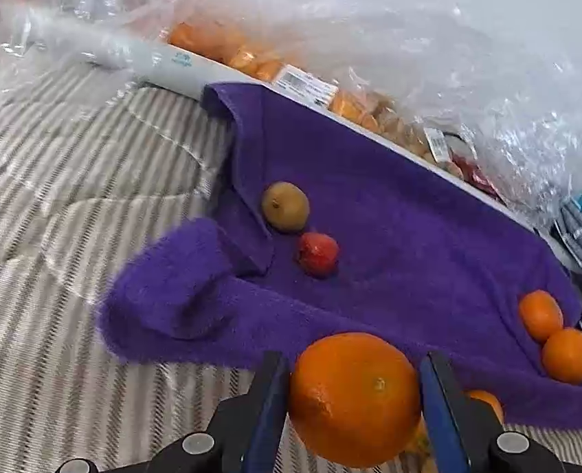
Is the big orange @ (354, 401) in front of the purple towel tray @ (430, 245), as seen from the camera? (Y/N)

Y

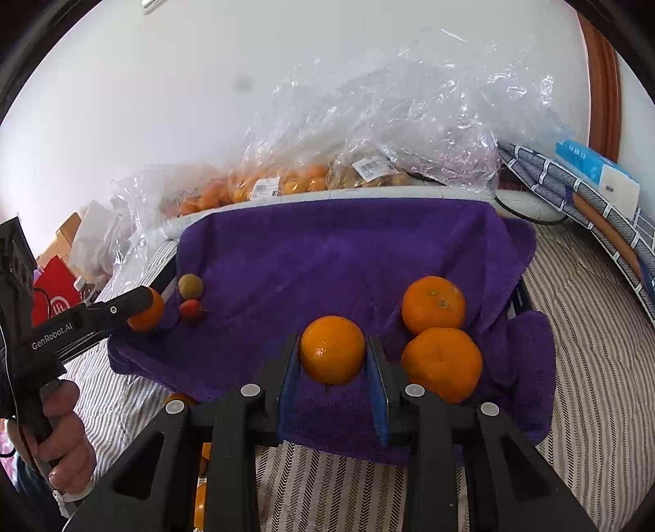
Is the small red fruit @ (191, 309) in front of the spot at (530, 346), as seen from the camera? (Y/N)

N

